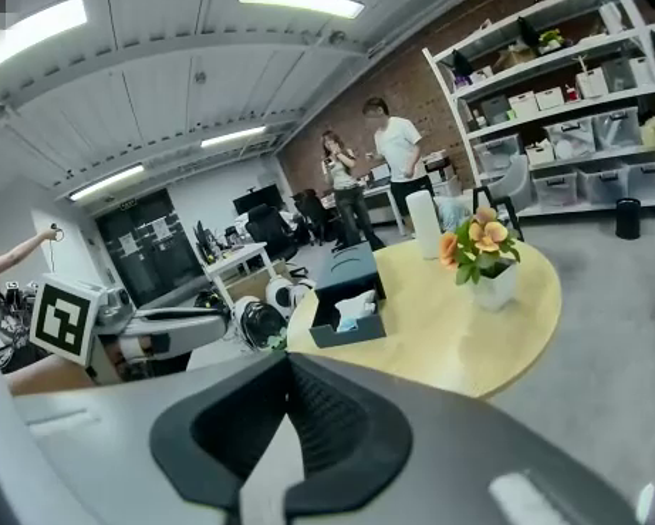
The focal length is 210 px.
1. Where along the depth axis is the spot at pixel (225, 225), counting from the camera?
4.43 m.
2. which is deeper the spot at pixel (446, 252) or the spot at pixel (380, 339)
The spot at pixel (380, 339).
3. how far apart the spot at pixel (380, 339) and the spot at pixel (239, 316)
1.55 m.
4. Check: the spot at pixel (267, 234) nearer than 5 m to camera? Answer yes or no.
Yes.
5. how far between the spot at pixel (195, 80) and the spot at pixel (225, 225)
3.11 m.
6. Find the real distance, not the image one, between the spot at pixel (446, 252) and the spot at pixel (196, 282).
5.08 m.
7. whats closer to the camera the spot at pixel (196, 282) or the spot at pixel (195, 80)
The spot at pixel (195, 80).
